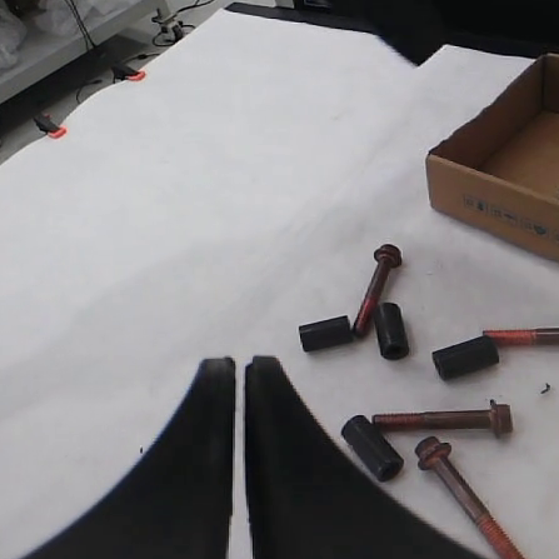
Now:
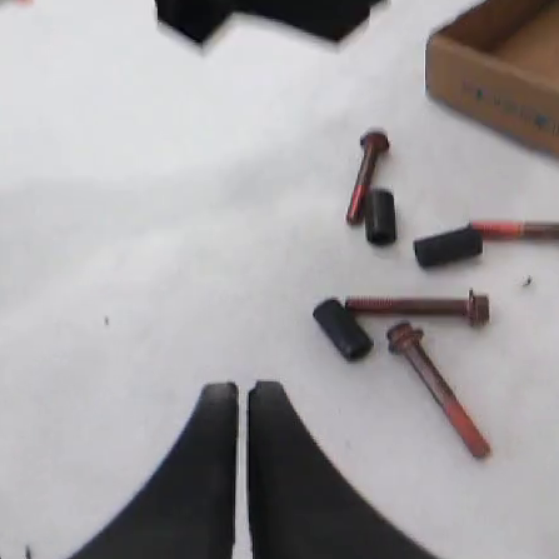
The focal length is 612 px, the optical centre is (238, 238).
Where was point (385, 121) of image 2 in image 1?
[395, 238]
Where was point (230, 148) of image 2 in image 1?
[249, 268]
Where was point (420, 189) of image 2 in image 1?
[433, 300]
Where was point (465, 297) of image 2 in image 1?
[487, 407]
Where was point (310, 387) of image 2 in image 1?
hidden
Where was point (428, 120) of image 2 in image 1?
[433, 233]
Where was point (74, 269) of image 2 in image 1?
[106, 397]
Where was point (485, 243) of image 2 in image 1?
[501, 352]
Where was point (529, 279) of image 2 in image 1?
[547, 386]
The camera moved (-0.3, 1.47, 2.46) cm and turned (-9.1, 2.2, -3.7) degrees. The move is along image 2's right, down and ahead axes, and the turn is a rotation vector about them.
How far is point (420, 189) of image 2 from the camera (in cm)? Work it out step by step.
Match in image 1: (433, 300)
Lens distortion: small
With the camera's turn undone = (433, 300) rotated by (9.1, -2.2, 3.7) degrees = (405, 214)
Disparity in y = 214 − 189 = 25 px
Pixels from centre = 214 − 238 = -24 px
Depth = (focal length × move down − pixels from centre × move ahead) ÷ disparity = (612 × 1.47 − (-24) × 2.46) ÷ 25 = (899.64 − (-59.04)) ÷ 25 = 958.68 ÷ 25 = 38.3 cm
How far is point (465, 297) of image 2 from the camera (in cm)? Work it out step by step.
Match in image 1: (487, 407)
Lens distortion: small
With the camera's turn undone = (487, 407) rotated by (9.1, -2.2, 3.7) degrees = (445, 318)
Disparity in y = 318 − 297 = 21 px
Pixels from centre = 318 − 238 = 80 px
Depth = (focal length × move down − pixels from centre × move ahead) ÷ disparity = (612 × 1.47 − 80 × 2.46) ÷ 21 = (899.64 − 196.8) ÷ 21 = 702.84 ÷ 21 = 33.5 cm
